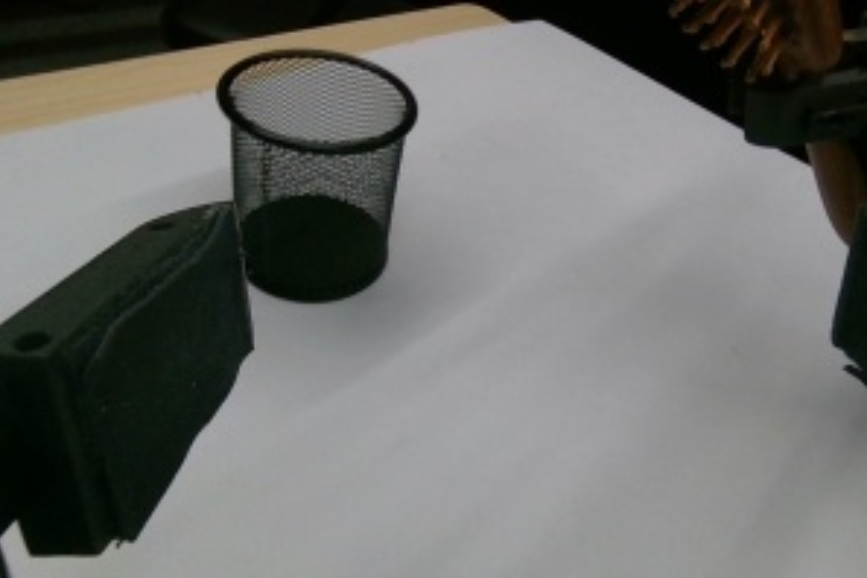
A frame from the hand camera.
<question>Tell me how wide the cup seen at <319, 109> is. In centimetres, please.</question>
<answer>About 7.7 centimetres.</answer>
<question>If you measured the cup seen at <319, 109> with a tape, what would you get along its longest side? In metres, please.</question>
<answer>It's about 0.126 metres long.</answer>
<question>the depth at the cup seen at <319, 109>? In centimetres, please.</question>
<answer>That's 34.1 centimetres.</answer>
